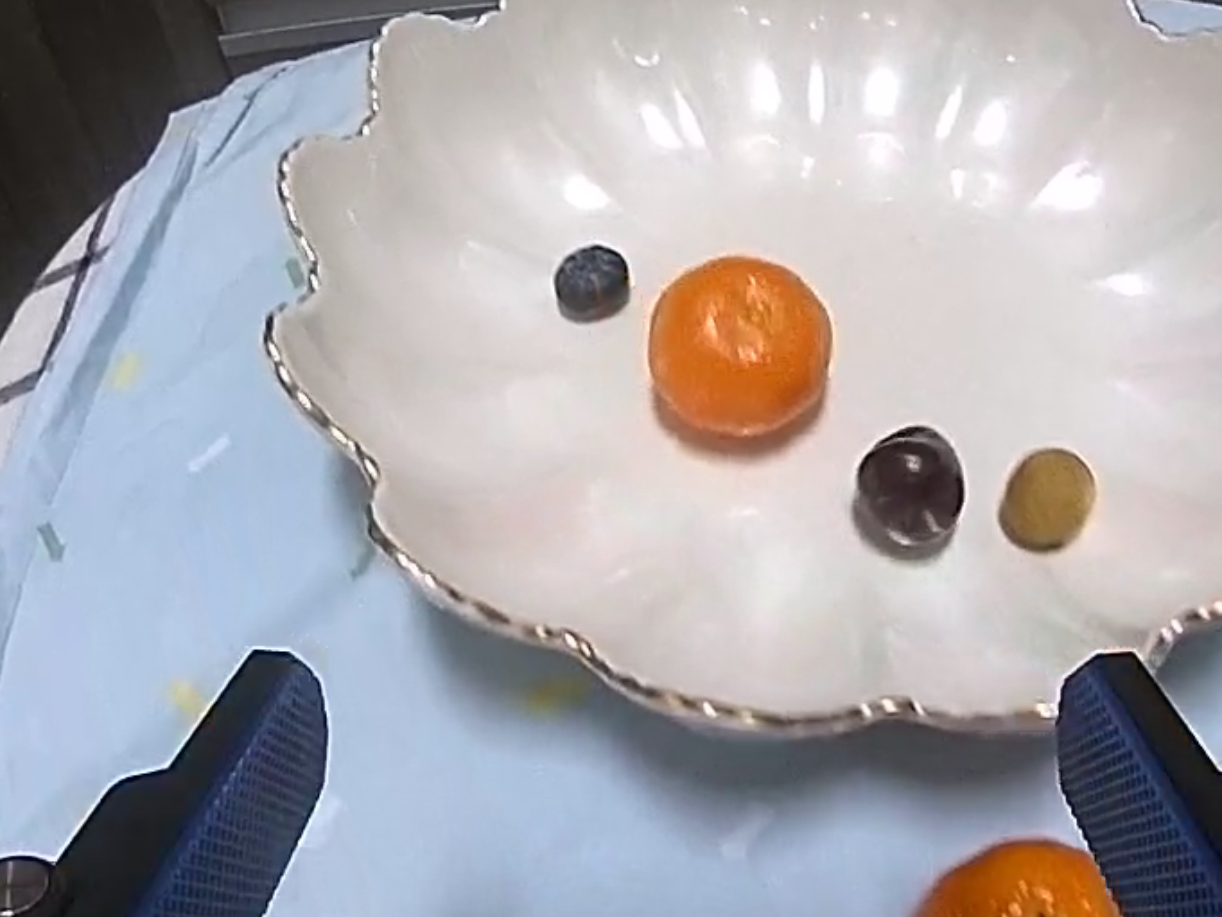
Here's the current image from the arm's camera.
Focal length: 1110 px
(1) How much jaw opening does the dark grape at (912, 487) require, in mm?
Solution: The dark grape at (912, 487): about 26 millimeters.
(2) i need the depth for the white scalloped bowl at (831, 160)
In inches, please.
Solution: 13.9 inches from the camera.
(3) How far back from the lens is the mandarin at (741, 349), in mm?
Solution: I'd estimate 265 millimeters.
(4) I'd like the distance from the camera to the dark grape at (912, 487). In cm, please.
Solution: Roughly 24.8 centimeters.
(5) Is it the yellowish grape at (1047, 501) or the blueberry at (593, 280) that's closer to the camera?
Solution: Closer: the yellowish grape
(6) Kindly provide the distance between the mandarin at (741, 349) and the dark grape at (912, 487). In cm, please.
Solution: 5.2 centimeters or so.
